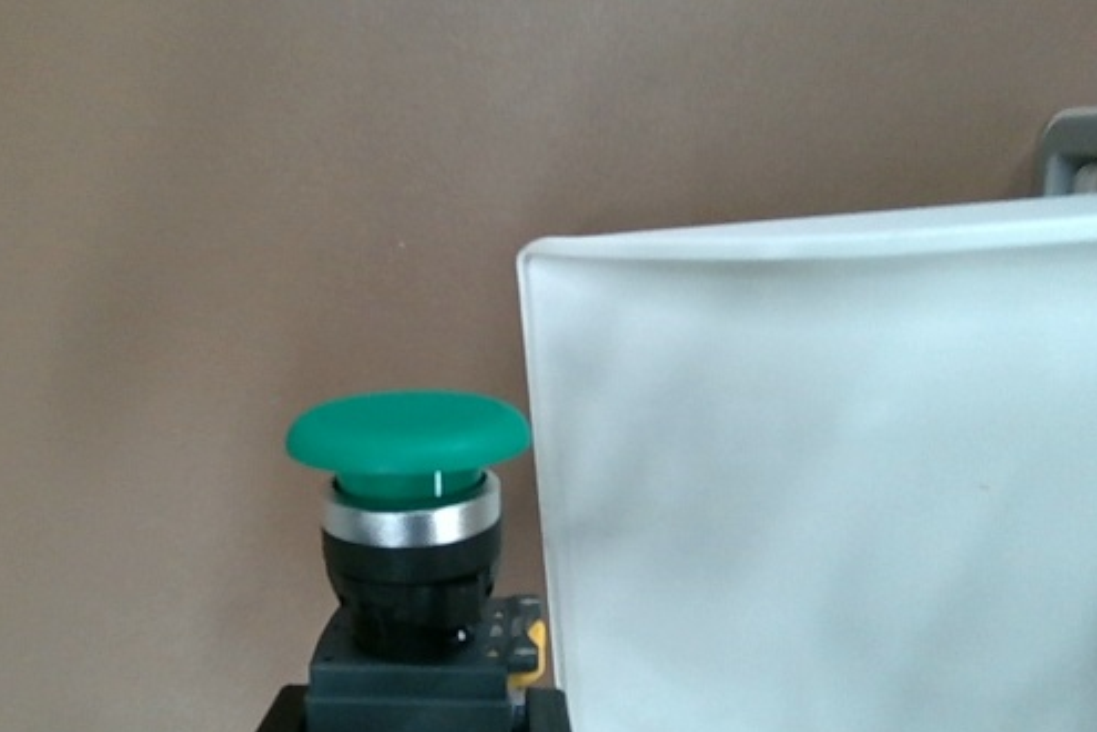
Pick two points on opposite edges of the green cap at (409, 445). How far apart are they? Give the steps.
Physical size ≈ 3.7 cm
Edges: (286, 445), (528, 445)
Size in the image = 528 - 286 = 242 px
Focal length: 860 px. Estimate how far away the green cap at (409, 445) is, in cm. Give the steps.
Depth = focal length · physical size / size in the image = 860 · 3.7 / 242 = 13.1 cm
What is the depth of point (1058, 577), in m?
0.271
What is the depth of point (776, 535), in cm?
27.9
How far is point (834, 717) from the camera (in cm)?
30.0
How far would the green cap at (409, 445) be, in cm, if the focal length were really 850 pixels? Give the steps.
Depth = focal length · physical size / size in the image = 850 · 3.7 / 242 = 13.0 cm
